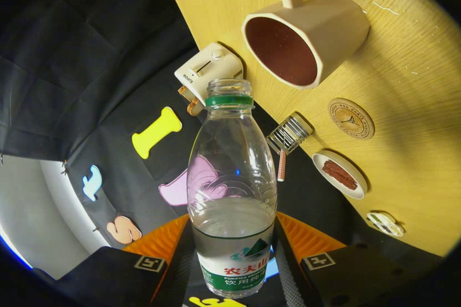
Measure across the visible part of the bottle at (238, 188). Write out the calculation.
Actual size ≈ 5.6 cm
Edges: (186, 188), (276, 188)
Size in pixels = 276 - 186 = 90 px
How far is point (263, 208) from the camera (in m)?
0.102
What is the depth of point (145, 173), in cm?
79.6
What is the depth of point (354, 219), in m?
0.589
